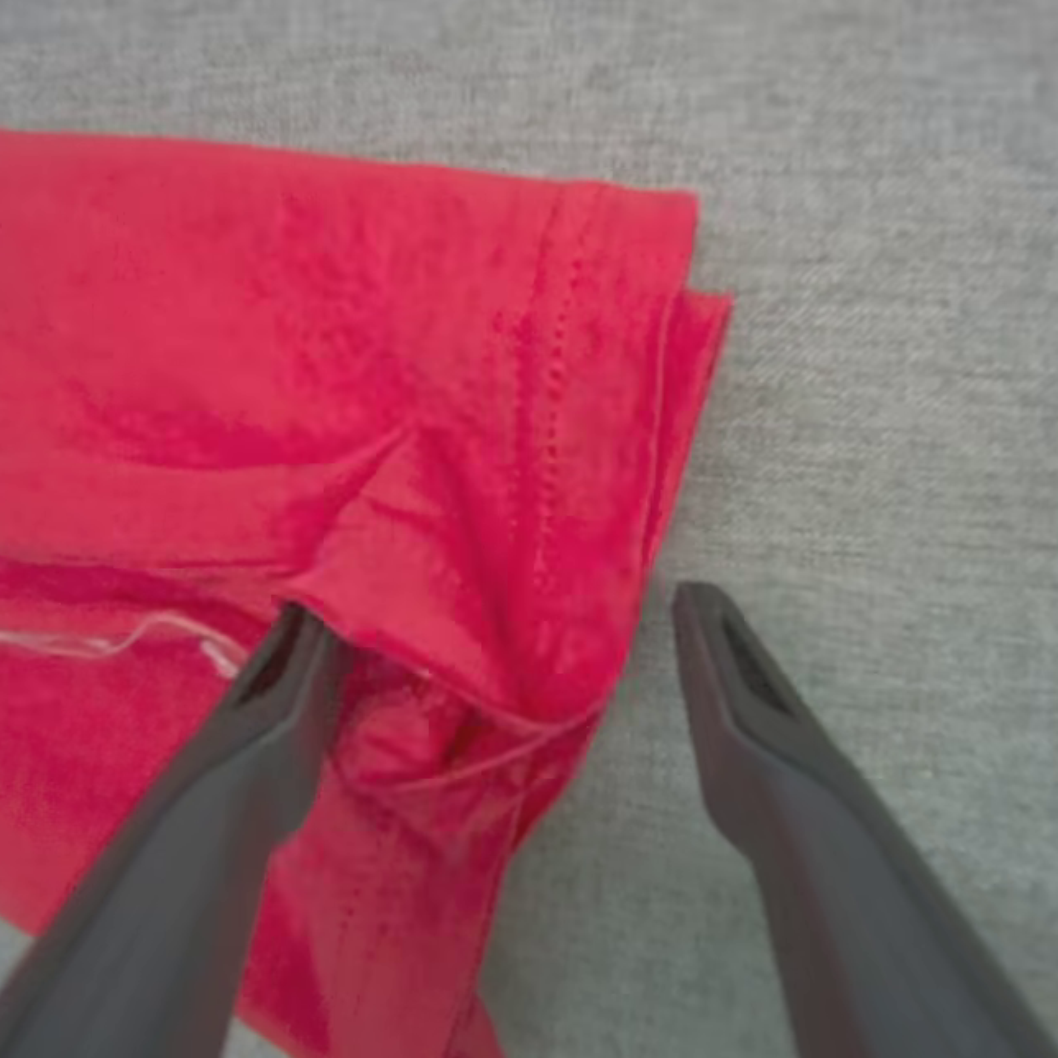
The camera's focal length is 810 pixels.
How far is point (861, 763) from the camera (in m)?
0.105
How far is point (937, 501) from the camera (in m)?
0.100
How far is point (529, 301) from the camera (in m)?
0.100
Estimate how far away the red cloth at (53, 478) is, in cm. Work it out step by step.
Actual size ~ 13.3 cm
Endpoints: (7, 917), (89, 136)
Size in pixels = sqrt((89 - 7)**2 + (917 - 136)**2) = 785 px
Depth = focal length * actual size / size in pixels = 810 * 13.3 / 785 = 13.7 cm
